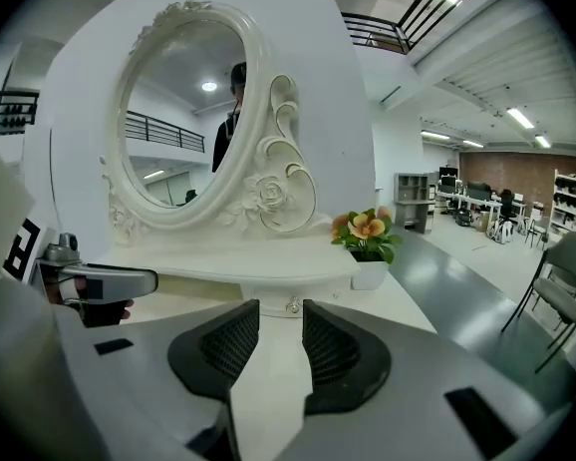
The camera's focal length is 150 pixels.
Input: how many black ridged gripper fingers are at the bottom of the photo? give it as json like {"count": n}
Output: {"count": 2}
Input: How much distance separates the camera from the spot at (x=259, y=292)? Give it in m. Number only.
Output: 0.218
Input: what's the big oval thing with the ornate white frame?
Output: a mirror
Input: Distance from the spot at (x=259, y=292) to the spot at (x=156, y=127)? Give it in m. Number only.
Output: 4.473
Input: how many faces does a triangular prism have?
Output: five
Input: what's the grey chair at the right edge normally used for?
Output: sitting on
